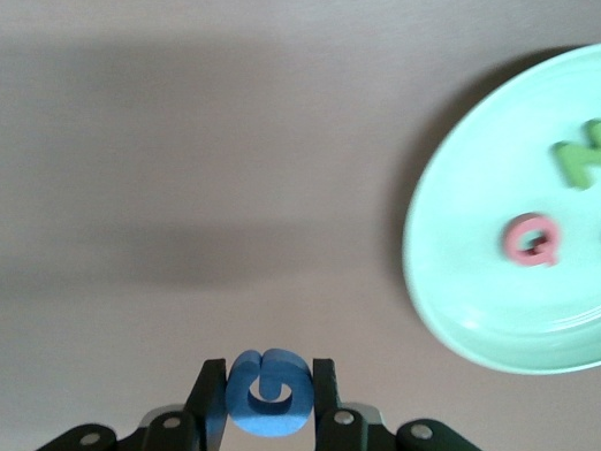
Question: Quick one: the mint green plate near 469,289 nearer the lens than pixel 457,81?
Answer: no

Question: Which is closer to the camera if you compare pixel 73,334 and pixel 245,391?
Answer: pixel 245,391

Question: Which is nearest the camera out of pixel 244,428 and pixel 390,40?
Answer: pixel 244,428

